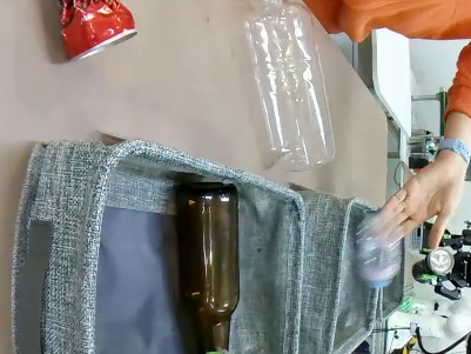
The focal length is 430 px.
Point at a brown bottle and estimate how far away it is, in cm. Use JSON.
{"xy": [206, 205], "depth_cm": 36.1}
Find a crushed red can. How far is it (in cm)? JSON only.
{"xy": [95, 21], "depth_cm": 23.4}
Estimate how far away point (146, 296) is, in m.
0.352
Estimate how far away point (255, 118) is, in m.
0.504
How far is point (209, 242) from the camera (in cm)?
36.8
